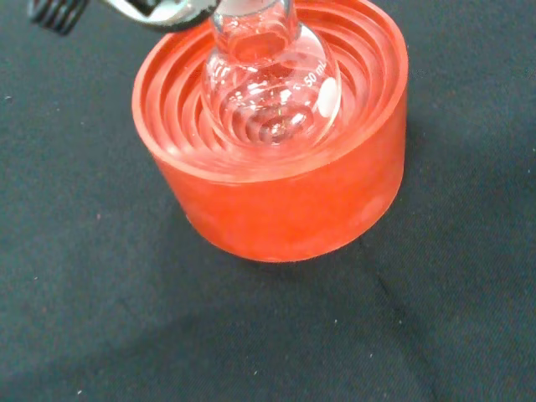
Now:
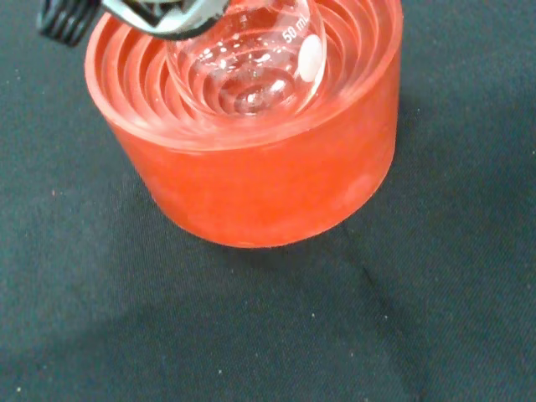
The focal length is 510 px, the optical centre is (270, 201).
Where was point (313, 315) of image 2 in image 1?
[336, 321]
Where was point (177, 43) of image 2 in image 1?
[210, 84]
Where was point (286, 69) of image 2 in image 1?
[306, 103]
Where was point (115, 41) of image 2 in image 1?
[156, 84]
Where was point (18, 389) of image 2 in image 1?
[79, 391]
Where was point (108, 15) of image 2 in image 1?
[148, 61]
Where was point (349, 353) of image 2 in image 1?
[369, 354]
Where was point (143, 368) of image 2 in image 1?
[188, 371]
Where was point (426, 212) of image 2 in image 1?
[433, 227]
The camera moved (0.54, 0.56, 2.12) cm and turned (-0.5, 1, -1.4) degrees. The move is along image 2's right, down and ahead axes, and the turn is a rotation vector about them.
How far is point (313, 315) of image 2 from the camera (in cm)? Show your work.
In image 1: (336, 321)
Lens distortion: small
With the camera's turn undone = (336, 321) rotated by (0.5, -1, 1.4) degrees = (324, 318)
Shift in x = 324 - 313 = 11 px
Pixels from centre = 324 - 270 = 54 px
Depth = (focal length * move right - pixels from centre * move ahead) / shift = (510 * 0.54 - 54 * 2.12) / 11 = (275.4 - 114.48) / 11 = 160.92 / 11 = 14.6 cm
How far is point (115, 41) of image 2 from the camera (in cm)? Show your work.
In image 1: (156, 84)
Lens distortion: small
With the camera's turn undone = (156, 84) rotated by (0.5, -1, 1.4) degrees = (149, 76)
Shift in y = 76 - 41 = 35 px
Pixels from centre = 76 - 201 = -125 px
Depth = (focal length * move down - pixels from centre * move ahead) / shift = (510 * 0.56 - (-125) * 2.12) / 35 = (285.6 - (-265)) / 35 = 550.6 / 35 = 15.7 cm
